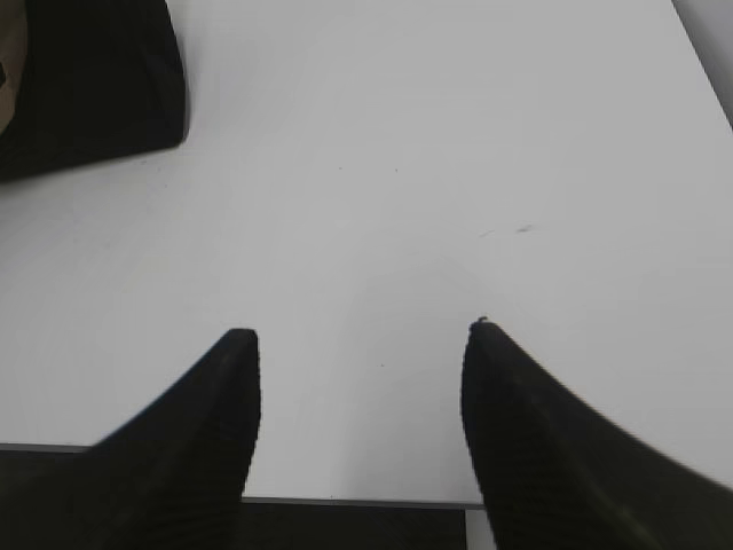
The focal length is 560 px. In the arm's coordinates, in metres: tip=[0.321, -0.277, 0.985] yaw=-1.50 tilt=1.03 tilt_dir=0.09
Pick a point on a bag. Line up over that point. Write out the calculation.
Bag: at (100, 94)
Where the gripper would land: (371, 531)
Gap right in the picture ≈ -0.183 m
Gap up in the picture ≈ 0.269 m
Picture right, in the arm's axes = (cos(yaw), sin(yaw)) = (cos(-1.50), sin(-1.50)) = (0.071, -0.997)
Picture up, in the arm's axes = (-sin(yaw), cos(yaw)) = (0.997, 0.071)
Move = gap right * picture right + gap up * picture up = -0.183 * (0.071, -0.997) + 0.269 * (0.997, 0.071) = (0.255, 0.202) m
Goal = tip + move = (0.321, -0.277) + (0.255, 0.202) = (0.576, -0.075) m
Distance to move = sqrt(0.255^2 + 0.202^2) = 0.325 m
Lined up before the move (within 0.02 m)? 0.325 >= 0.02, so no
